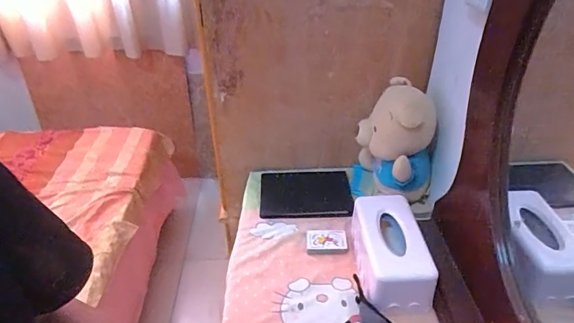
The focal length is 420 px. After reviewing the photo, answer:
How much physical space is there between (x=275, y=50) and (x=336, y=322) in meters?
0.62

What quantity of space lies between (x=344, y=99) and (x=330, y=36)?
0.16 meters

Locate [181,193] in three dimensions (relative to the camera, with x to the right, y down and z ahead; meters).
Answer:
(-0.533, 0.164, 2.106)

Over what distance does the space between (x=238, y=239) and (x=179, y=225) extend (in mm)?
1081

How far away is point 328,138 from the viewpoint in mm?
1115

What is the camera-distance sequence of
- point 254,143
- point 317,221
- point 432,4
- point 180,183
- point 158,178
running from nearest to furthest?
point 432,4 < point 317,221 < point 254,143 < point 158,178 < point 180,183

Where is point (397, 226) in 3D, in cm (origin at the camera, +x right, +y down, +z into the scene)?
(23.9, 14.1, 89.5)

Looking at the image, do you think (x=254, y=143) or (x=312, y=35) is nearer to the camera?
(x=312, y=35)

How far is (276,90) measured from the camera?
42.09 inches

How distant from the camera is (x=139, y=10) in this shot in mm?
1744

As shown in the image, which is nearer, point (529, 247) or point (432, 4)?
point (529, 247)

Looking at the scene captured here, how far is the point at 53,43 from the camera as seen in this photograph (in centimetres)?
177.8

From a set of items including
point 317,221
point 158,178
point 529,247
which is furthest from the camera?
point 158,178

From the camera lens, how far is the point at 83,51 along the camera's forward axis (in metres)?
1.81

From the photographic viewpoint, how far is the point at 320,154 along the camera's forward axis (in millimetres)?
1151

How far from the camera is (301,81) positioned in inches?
40.81

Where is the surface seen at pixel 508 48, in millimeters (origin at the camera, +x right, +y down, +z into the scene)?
(385, -196, 722)

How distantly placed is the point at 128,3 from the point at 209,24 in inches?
39.19

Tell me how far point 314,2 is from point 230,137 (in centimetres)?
43.7

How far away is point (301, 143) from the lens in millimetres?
1138

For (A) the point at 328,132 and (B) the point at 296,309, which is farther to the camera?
(A) the point at 328,132

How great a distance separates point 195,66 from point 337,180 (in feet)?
3.48

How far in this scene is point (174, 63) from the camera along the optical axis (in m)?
1.89
